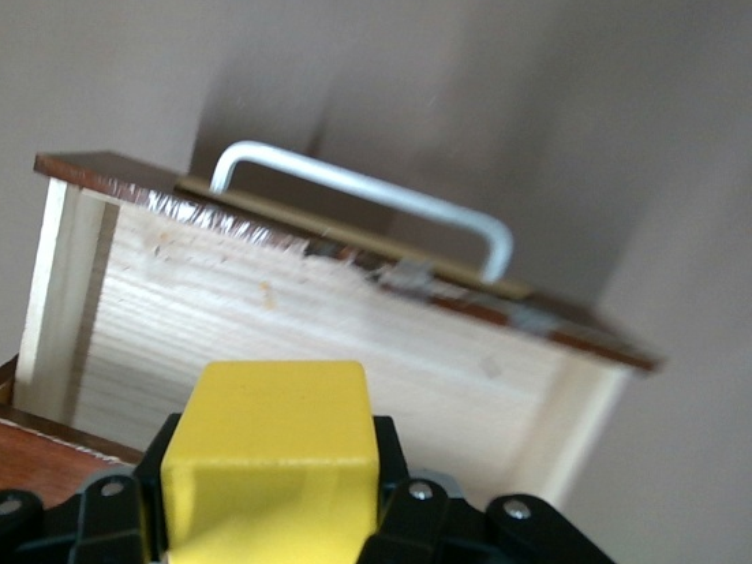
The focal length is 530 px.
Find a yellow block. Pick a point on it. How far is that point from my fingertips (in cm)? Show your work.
Where the fingertips would meet: at (283, 444), depth ~ 16.4 cm
Yellow block: at (270, 464), depth ~ 12.2 cm
Forward = object depth - fingertip depth = 12.2 - 16.4 = -4.2 cm
Right of the fingertips ~ 0.0 cm
Down from the fingertips ~ -1.1 cm
Total distance = sqrt(forward**2 + right**2 + down**2) = sqrt((-4.2)**2 + 0.0**2 + (-1.1)**2) = 4.3 cm
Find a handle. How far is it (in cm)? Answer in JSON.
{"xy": [280, 160], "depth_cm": 28.7}
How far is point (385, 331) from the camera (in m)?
0.34
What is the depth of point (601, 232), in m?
0.42
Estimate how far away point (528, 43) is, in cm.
38.9
